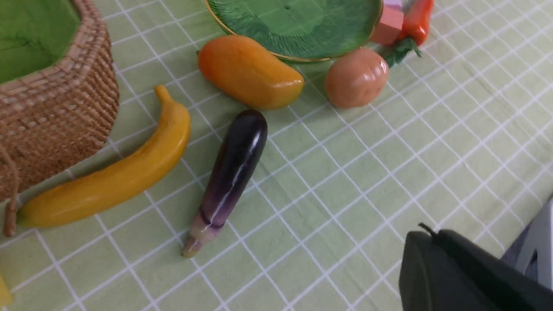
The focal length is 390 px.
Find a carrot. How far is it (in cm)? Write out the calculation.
Position in the image: (415, 28)
Endpoints: (404, 16), (429, 24)
Size in pixels = √((429 − 404)² + (24 − 16)²) = 26 px
Physical size ≈ 3.6 cm
Depth = focal length × physical size ÷ size in pixels = 390 × 3.6 ÷ 26 = 54.0 cm
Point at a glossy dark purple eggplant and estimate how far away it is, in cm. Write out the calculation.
Position in the image: (243, 146)
Endpoints: (204, 243), (256, 110)
Size in pixels = √((256 − 204)² + (243 − 110)²) = 143 px
Physical size ≈ 14.6 cm
Depth = focal length × physical size ÷ size in pixels = 390 × 14.6 ÷ 143 = 39.8 cm
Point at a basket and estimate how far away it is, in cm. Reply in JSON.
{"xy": [60, 100], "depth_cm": 30.1}
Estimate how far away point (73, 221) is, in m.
0.348
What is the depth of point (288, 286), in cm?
38.6
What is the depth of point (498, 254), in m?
0.462
